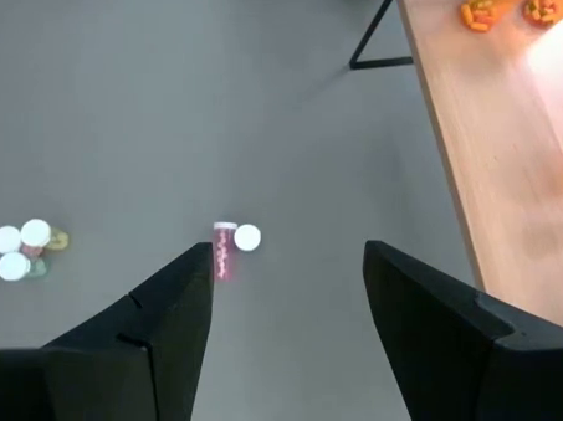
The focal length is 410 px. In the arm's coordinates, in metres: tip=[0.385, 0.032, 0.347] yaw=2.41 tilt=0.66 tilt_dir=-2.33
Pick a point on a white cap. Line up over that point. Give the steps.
White cap: at (6, 241)
Going straight down, the gripper lands at: (261, 306)
Offset right in the picture ≈ -0.246 m
Offset up in the picture ≈ 0.056 m
Picture right, in the arm's axes = (cos(yaw), sin(yaw)) = (cos(2.41), sin(2.41)) = (-0.744, 0.668)
Picture up, in the arm's axes = (-sin(yaw), cos(yaw)) = (-0.668, -0.744)
Move = offset right · picture right + offset up · picture up = -0.246 · (-0.744, 0.668) + 0.056 · (-0.668, -0.744) = (0.146, -0.206) m
New position = tip + move = (0.385, 0.032) + (0.146, -0.206) = (0.531, -0.174) m
Length of the move = √(0.146² + (-0.206)²) = 0.252 m
Lined up before moving (within 0.02 m)? 0.252 ≥ 0.02, so no
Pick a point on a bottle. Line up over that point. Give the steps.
Bottle: at (481, 13)
Going straight down, the gripper lands at: (261, 306)
Offset right in the picture ≈ 0.196 m
Offset up in the picture ≈ 0.255 m
Picture right, in the arm's axes = (cos(yaw), sin(yaw)) = (cos(2.41), sin(2.41)) = (-0.744, 0.668)
Picture up, in the arm's axes = (-sin(yaw), cos(yaw)) = (-0.668, -0.744)
Move = offset right · picture right + offset up · picture up = 0.196 · (-0.744, 0.668) + 0.255 · (-0.668, -0.744) = (-0.316, -0.059) m
New position = tip + move = (0.385, 0.032) + (-0.316, -0.059) = (0.069, -0.027) m
Length of the move = √((-0.316)² + (-0.059)²) = 0.321 m
Lined up before moving (within 0.02 m)? 0.321 ≥ 0.02, so no
